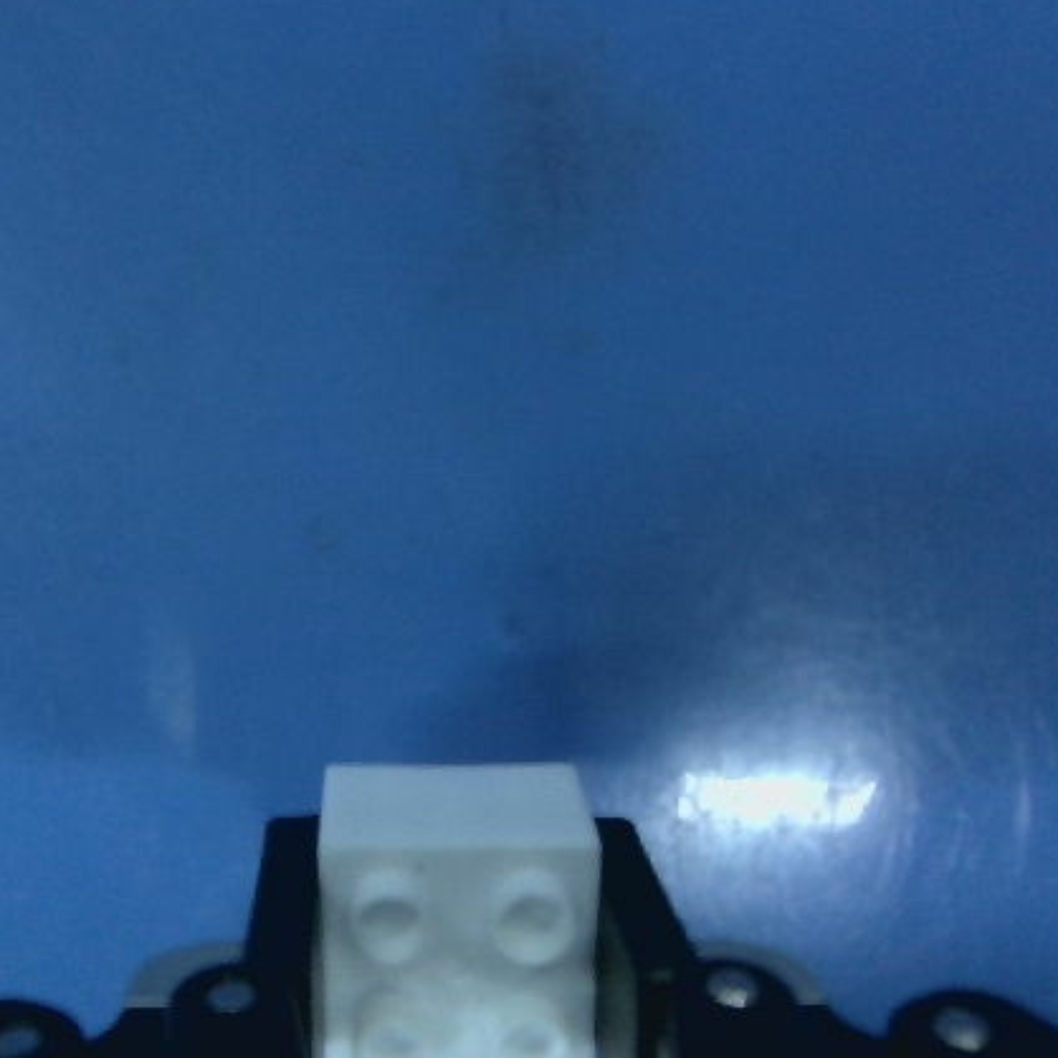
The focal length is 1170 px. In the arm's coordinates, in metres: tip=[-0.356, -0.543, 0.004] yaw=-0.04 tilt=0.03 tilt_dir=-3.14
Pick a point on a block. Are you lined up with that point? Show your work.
Block: at (454, 869)
Spot straight below the gripper: (459, 878)
Error right in the image ≈ -0.002 m
Error up in the image ≈ 0.015 m
Image right, in the arm's axes = (cos(yaw), sin(yaw)) = (cos(-0.04), sin(-0.04)) = (0.999, -0.040)
Image up, in the arm's axes = (-sin(yaw), cos(yaw)) = (0.040, 0.999)
Move = error right · image right + error up · image up = -0.002 · (0.999, -0.040) + 0.015 · (0.040, 0.999) = (-0.001, 0.015) m
New position = tip + move = (-0.356, -0.543) + (-0.001, 0.015) = (-0.357, -0.528) m
Length of the move = √((-0.001)² + 0.015²) = 0.015 m
Lined up (within 0.02 m)? 0.015 < 0.02, so yes
